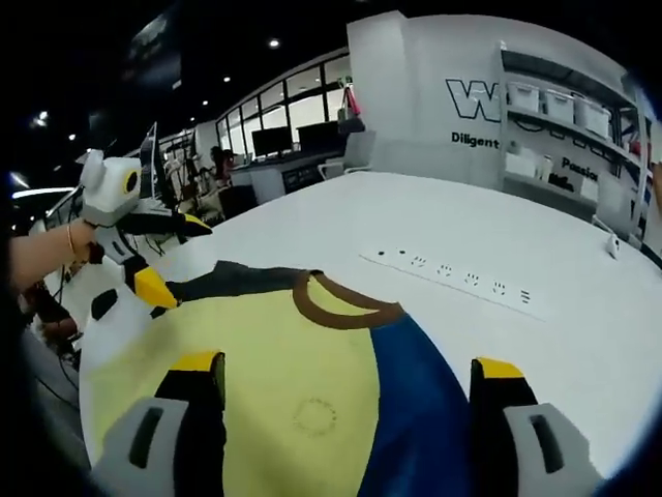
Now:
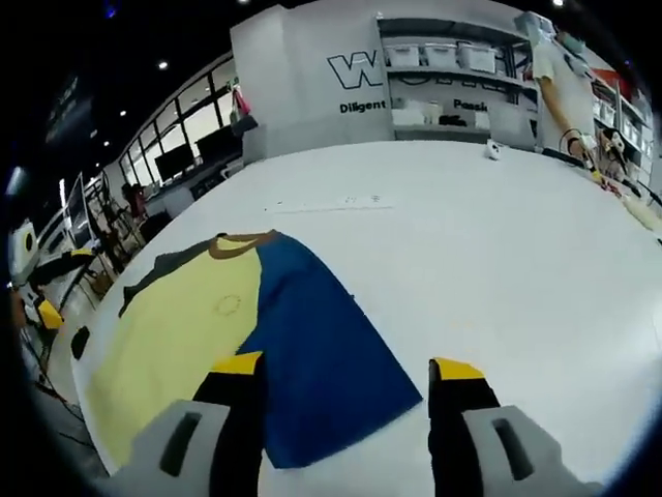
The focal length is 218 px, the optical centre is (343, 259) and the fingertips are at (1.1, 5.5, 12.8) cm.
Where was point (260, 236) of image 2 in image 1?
[376, 308]
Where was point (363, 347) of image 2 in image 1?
out of view
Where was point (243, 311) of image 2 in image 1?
[341, 445]
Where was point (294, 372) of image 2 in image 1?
out of view
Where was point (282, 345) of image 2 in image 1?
out of view
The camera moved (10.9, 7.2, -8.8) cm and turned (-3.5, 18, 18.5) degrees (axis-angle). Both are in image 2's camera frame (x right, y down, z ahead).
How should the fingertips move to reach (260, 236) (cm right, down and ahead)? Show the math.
Same point in image 1: (376, 308)
Lens distortion: too large to triangulate
Depth by eye ~ 33.2 cm
Right of the camera ~ -13.5 cm
Down from the camera ~ -3.7 cm
Offset = (right, down, depth) - fingertips = (-13.5, -3.7, 33.2) - (1.1, 5.5, 12.8) = (-14.6, -9.2, 20.4) cm
Would closing now pinch that exact spot? no
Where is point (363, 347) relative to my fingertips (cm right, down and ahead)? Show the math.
Same point in image 1: out of view, so can't triangulate
Depth by eye ~ 15.8 cm
Right of the camera ~ 1.5 cm
Down from the camera ~ 6.8 cm
Offset = (right, down, depth) - fingertips = (1.5, 6.8, 15.8) - (1.1, 5.5, 12.8) = (0.4, 1.3, 3.0) cm
Would closing now pinch that exact spot? no
